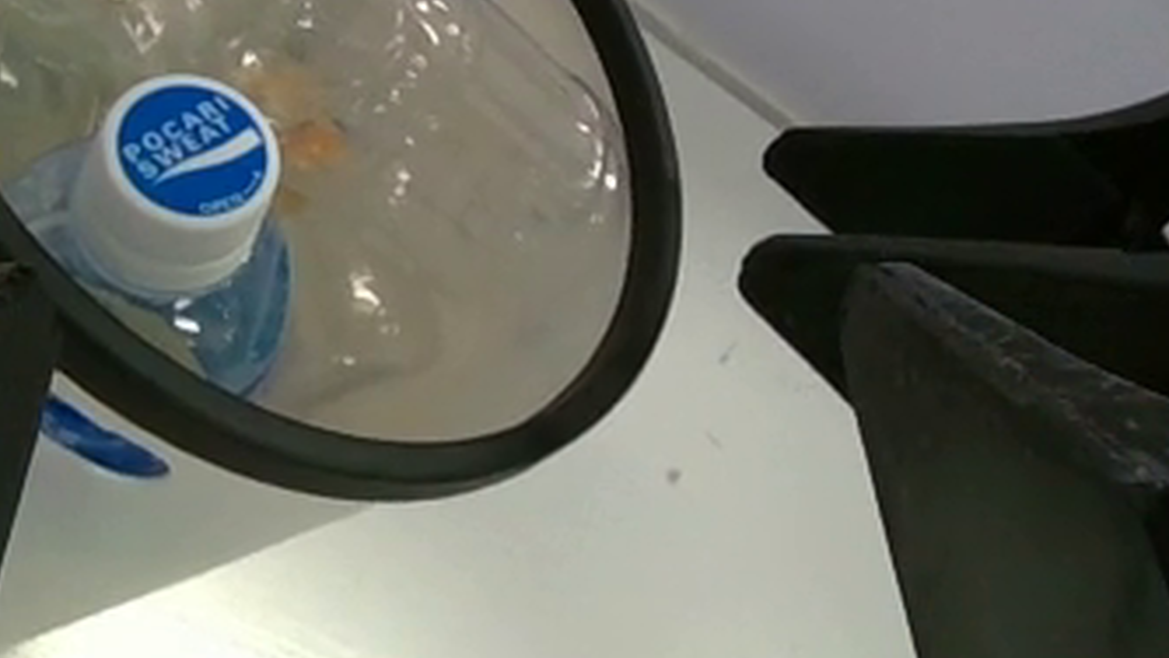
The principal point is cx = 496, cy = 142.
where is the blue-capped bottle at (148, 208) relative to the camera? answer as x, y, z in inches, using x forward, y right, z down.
(8.3, -2.1, 0.4)

